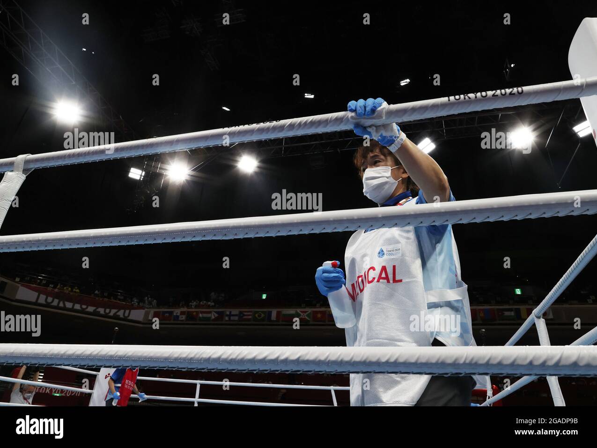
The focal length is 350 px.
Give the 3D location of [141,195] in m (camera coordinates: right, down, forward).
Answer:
(-3.48, -0.64, 7.73)

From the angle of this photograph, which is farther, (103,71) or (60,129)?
(60,129)

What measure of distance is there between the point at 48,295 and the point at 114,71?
5.83 meters

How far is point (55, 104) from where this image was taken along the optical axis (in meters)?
6.27

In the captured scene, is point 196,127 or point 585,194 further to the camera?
point 196,127

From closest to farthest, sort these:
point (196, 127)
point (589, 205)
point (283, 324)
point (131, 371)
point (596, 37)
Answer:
point (589, 205) < point (596, 37) < point (131, 371) < point (196, 127) < point (283, 324)

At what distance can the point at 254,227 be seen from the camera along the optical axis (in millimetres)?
744

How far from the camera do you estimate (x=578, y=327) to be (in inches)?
253

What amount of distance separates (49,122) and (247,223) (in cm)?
791

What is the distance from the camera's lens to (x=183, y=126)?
22.1ft

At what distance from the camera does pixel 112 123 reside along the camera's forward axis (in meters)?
6.38

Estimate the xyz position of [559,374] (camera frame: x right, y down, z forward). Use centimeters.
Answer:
(39, 22, 52)

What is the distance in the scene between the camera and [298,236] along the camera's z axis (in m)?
9.94

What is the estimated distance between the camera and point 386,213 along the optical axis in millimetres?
672

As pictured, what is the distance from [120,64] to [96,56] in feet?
1.07

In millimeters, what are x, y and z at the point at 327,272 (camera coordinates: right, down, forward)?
(90, 148, 1056)

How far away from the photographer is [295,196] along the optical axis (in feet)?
29.0

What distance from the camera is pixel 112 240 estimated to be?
32.9 inches

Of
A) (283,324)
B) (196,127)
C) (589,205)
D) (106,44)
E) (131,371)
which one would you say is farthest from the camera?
(283,324)

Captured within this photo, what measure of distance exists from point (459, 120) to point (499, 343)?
4738mm

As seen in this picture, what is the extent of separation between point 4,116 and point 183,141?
7.89m

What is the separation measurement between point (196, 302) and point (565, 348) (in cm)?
1058
